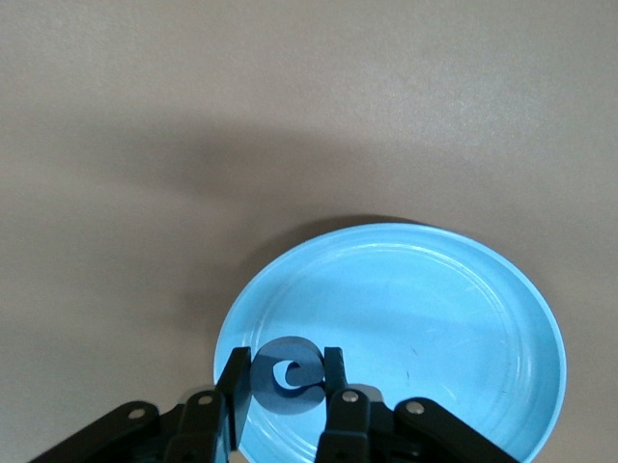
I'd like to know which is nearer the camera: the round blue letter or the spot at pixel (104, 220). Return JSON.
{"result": "round blue letter"}
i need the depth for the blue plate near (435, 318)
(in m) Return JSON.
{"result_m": 0.222}
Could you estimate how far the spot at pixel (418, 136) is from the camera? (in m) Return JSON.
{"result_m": 0.200}
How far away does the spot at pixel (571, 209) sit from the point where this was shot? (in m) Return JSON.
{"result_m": 0.204}
